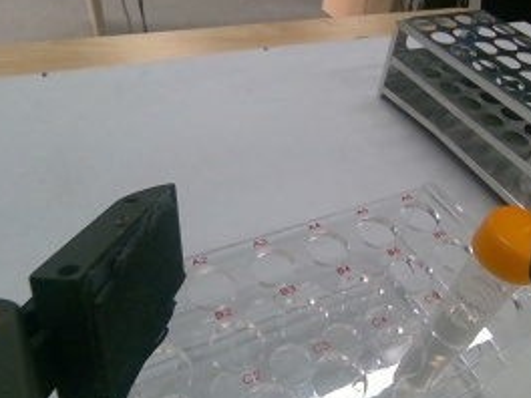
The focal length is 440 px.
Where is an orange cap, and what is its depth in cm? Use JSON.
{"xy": [501, 240], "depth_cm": 11.6}
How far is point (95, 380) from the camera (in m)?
0.07
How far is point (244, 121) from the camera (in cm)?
34.8
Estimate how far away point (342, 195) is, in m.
0.30
